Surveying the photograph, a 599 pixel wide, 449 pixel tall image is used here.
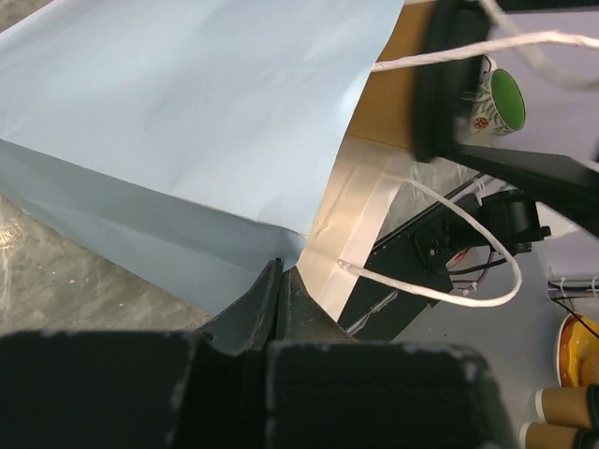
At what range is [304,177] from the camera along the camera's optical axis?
128 millimetres

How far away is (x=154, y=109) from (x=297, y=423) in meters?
0.158

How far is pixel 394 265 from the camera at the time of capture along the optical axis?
0.521m

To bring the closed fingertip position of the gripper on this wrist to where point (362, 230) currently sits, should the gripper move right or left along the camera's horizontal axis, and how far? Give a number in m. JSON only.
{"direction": "right", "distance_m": 0.047}

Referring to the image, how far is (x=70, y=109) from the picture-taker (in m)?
0.170

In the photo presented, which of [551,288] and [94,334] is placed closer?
[94,334]

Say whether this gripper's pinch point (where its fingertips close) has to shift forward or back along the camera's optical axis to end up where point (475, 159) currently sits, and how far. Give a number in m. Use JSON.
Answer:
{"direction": "forward", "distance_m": 0.045}

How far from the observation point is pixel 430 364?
3.2 centimetres

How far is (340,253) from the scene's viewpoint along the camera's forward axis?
0.753 ft

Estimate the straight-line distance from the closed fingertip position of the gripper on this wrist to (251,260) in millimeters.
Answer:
14

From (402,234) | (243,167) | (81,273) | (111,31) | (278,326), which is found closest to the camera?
(278,326)

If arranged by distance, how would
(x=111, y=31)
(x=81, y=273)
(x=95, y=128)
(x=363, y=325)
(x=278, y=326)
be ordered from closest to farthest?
(x=278, y=326), (x=95, y=128), (x=111, y=31), (x=81, y=273), (x=363, y=325)

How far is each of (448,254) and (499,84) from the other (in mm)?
283

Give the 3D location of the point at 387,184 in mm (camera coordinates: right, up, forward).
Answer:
(59, 28, 245)

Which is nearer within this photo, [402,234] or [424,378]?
[424,378]

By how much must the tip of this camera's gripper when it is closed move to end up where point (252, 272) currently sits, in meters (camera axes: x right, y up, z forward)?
(-0.014, -0.002, 0.008)

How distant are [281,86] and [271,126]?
0.067ft

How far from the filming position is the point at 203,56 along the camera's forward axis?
6.55 inches

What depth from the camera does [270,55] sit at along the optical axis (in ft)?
0.517

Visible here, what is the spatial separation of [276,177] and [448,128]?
98mm

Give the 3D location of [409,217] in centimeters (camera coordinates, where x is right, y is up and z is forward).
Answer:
(17.1, 1.4, 56.3)

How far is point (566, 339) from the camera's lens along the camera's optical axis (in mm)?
708

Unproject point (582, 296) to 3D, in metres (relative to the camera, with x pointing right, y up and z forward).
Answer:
(0.579, -0.141, 0.737)

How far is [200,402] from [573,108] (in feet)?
2.702

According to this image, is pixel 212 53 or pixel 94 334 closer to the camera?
pixel 94 334

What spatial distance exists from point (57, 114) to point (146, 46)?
5.4 centimetres

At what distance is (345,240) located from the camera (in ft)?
0.766
